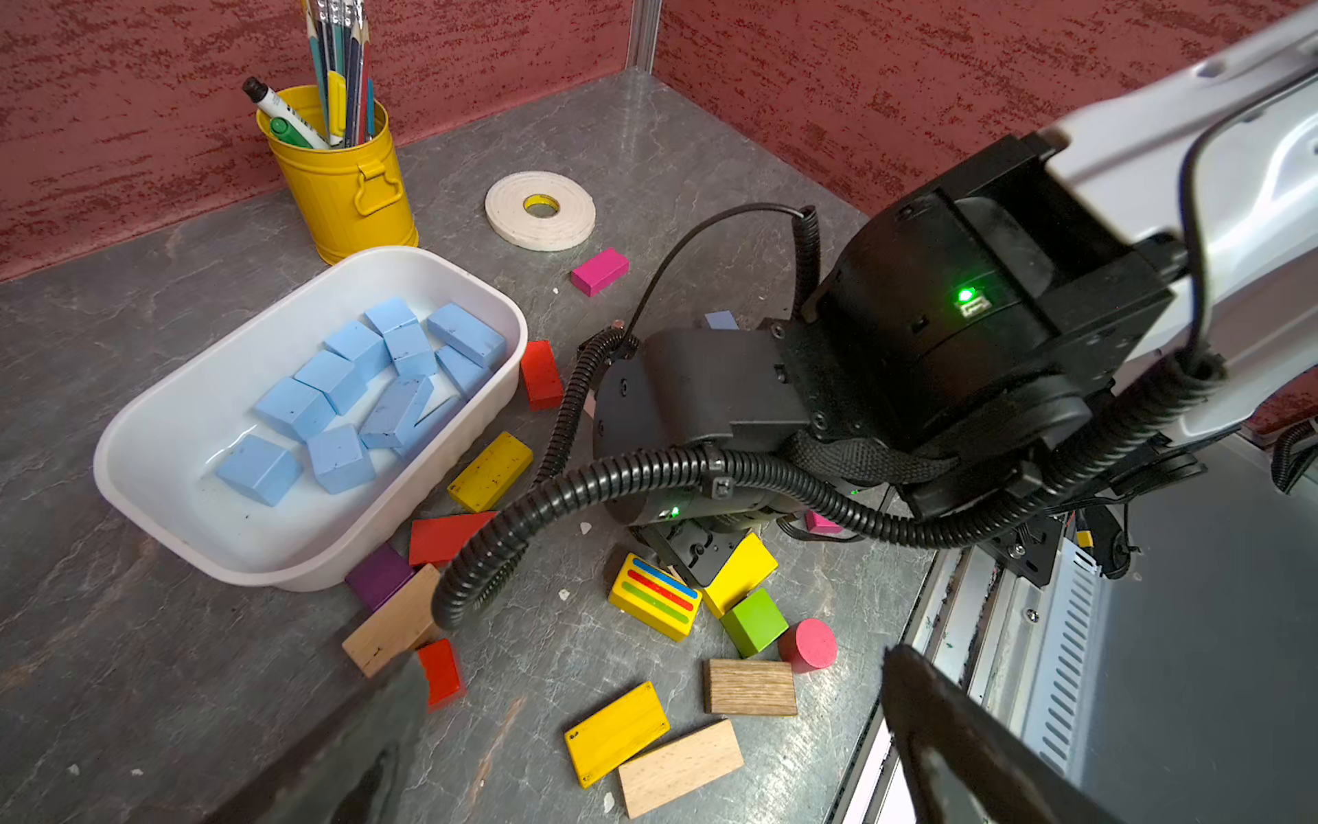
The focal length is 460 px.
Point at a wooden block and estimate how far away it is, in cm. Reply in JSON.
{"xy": [702, 757], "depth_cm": 28.2}
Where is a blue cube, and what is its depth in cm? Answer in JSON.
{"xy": [263, 470], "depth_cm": 30.5}
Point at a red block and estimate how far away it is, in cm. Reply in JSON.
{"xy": [441, 536], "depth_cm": 32.2}
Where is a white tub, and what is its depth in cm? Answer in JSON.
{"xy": [295, 544], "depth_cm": 31.3}
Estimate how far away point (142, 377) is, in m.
0.355
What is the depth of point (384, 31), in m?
0.490
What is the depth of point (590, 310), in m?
0.477
